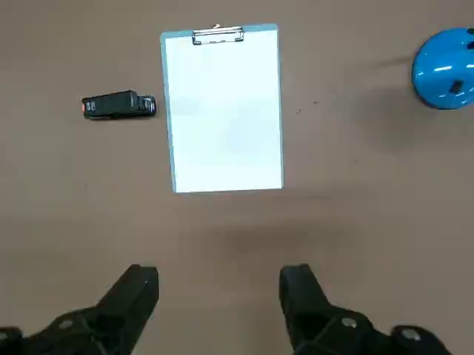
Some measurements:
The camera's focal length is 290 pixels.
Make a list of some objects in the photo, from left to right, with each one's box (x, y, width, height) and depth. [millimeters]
1. blue clipboard: [161, 24, 123, 169], 545 mm
2. blue helmet: [412, 28, 62, 81], 502 mm

